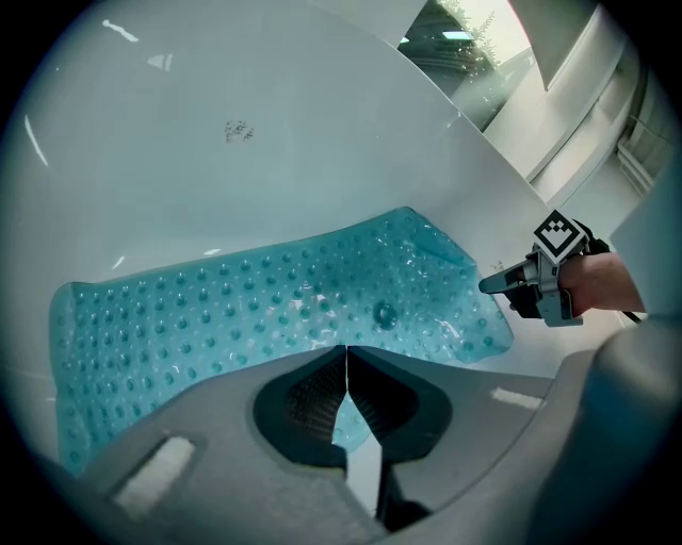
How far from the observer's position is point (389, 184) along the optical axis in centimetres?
30.9

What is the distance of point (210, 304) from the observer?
0.22 metres

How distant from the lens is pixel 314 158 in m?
0.23

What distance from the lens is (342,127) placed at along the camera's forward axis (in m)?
0.20

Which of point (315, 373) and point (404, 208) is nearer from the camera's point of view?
point (315, 373)

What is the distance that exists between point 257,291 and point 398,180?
13.89 inches

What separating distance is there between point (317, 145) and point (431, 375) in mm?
300

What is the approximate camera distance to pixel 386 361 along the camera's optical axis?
0.254 feet

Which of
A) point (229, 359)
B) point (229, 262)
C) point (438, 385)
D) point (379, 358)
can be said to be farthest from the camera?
point (229, 262)

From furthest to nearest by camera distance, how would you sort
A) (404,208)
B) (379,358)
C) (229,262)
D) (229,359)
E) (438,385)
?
(404,208), (229,262), (229,359), (379,358), (438,385)

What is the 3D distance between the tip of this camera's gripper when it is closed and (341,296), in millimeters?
192

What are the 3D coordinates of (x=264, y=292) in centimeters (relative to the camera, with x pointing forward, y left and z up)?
(26.4, 13.8, -3.8)

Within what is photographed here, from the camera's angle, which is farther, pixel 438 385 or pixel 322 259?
pixel 322 259

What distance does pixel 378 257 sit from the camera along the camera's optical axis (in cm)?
34.5

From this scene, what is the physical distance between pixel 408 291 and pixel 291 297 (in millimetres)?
250

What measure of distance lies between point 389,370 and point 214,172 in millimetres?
308

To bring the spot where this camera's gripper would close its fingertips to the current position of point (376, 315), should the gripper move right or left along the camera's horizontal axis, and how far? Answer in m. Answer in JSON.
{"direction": "right", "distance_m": 0.059}

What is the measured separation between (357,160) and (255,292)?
0.968 ft

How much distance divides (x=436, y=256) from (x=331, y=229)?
248mm

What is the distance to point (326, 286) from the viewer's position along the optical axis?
30.2 centimetres

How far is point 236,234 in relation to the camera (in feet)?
0.86

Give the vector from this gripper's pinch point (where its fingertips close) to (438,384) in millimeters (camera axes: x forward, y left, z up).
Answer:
(-55, -33, 4)

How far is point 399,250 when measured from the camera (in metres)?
0.35

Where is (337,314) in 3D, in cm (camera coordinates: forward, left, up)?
(28.5, 1.1, -8.0)

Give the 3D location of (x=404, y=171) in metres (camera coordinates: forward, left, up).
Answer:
(0.293, -0.127, 0.206)

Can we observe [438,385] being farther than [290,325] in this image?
No

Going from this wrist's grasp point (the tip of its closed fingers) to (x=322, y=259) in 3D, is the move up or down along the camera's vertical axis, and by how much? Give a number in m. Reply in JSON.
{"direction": "up", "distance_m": 0.077}
